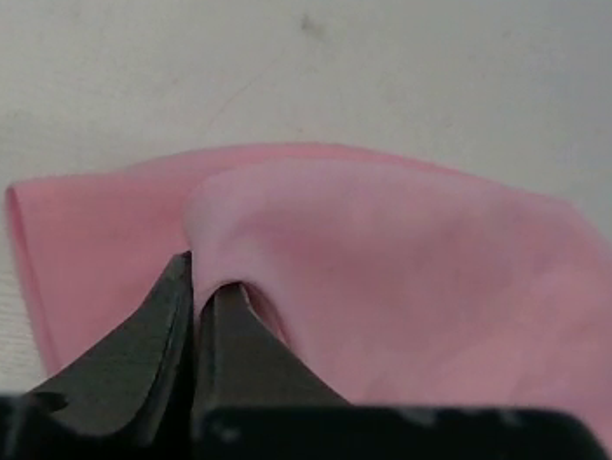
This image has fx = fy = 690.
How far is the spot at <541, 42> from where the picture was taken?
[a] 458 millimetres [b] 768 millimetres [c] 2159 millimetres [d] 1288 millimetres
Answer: a
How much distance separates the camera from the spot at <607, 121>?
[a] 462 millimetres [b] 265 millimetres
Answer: a
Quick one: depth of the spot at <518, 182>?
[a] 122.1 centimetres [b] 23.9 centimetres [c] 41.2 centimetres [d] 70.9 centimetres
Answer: c
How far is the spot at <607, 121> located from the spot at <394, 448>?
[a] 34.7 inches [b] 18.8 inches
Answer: b
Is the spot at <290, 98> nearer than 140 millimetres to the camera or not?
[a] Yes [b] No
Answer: b
